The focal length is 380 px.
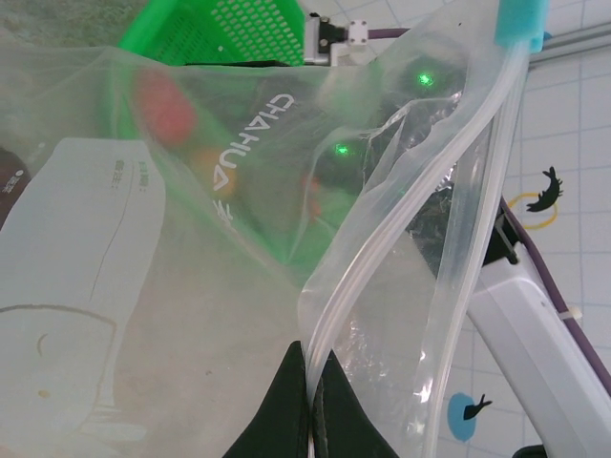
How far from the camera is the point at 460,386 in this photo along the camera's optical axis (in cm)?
68.7

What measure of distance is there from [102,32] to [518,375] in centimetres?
44.5

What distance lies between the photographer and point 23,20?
0.921 feet

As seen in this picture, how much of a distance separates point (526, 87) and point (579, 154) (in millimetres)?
159

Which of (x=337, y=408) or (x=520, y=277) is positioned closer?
(x=337, y=408)

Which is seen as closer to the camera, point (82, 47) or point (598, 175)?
point (82, 47)

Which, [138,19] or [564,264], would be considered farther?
[564,264]

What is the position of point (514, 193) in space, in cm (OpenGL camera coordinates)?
(38.5, 6.9, -68.2)

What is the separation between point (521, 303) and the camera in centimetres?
26.2

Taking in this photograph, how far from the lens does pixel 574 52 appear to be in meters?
0.644

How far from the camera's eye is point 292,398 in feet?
0.215

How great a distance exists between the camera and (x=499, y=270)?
265 millimetres

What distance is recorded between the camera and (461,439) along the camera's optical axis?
2.216 ft

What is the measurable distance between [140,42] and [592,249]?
702 millimetres

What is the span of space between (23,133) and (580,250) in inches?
29.89

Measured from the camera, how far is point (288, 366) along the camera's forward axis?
0.077m

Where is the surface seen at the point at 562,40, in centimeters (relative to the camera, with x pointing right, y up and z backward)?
(44.7, 32.9, -64.0)
